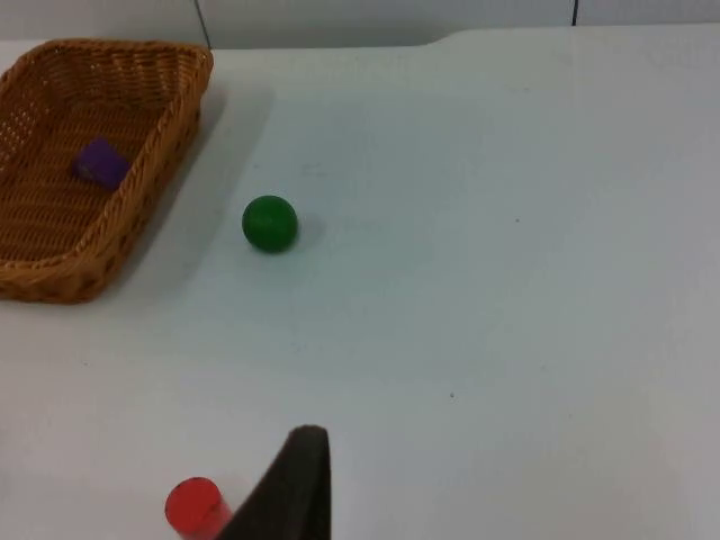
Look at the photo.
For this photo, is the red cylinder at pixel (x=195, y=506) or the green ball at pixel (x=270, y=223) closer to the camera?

red cylinder

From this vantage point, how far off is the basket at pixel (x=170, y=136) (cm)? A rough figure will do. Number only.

58

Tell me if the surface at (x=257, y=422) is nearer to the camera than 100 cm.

Yep.

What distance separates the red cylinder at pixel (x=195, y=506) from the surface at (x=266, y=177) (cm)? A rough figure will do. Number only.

33

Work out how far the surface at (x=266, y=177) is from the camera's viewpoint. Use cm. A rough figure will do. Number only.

61

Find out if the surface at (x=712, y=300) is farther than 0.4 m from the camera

Yep.

